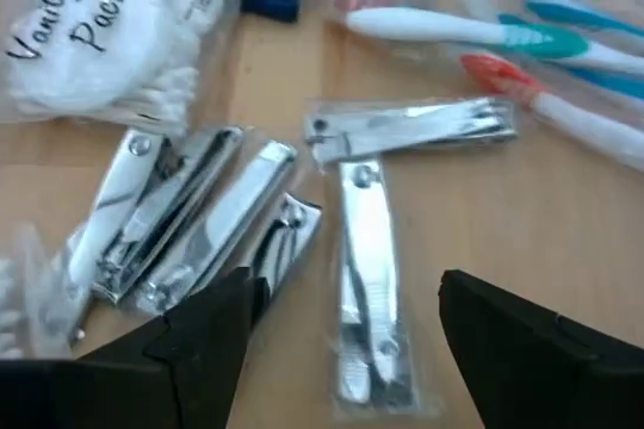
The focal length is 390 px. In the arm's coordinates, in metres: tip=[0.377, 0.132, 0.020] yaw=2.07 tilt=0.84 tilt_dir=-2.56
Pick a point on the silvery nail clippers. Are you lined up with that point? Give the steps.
Silvery nail clippers: at (366, 273)
Going straight down, the gripper lands at: (342, 298)
Gap right in the image ~ 0.009 m
Gap up in the image ~ 0.008 m
Image right, in the arm's axes = (cos(yaw), sin(yaw)) = (cos(2.07), sin(2.07)) = (-0.479, 0.878)
Image up, in the arm's axes = (-sin(yaw), cos(yaw)) = (-0.878, -0.479)
Move = gap right * image right + gap up * image up = 0.009 * (-0.479, 0.878) + 0.008 * (-0.878, -0.479) = (-0.011, 0.004) m
Goal = tip + move = (0.377, 0.132) + (-0.011, 0.004) = (0.366, 0.136) m
Distance to move = sqrt((-0.011)**2 + 0.004**2) = 0.012 m
Lined up (within 0.02 m)? 0.012 < 0.02, so yes
